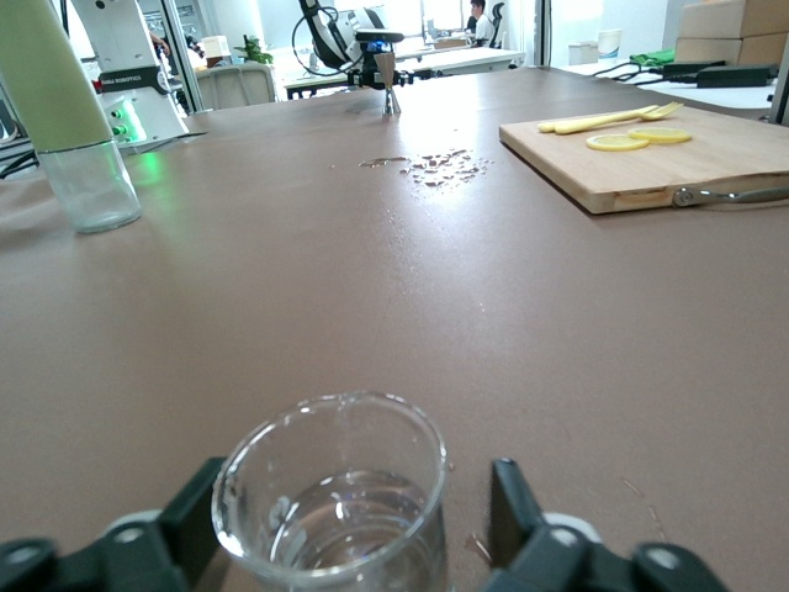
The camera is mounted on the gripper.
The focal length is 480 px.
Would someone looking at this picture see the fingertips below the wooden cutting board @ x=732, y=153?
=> yes
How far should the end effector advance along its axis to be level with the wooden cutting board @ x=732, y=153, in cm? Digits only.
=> 25.3
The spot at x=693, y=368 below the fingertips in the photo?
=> no
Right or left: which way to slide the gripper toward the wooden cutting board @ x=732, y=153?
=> right
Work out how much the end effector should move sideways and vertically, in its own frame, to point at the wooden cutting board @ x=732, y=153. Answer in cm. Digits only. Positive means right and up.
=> 29.7, 15.4
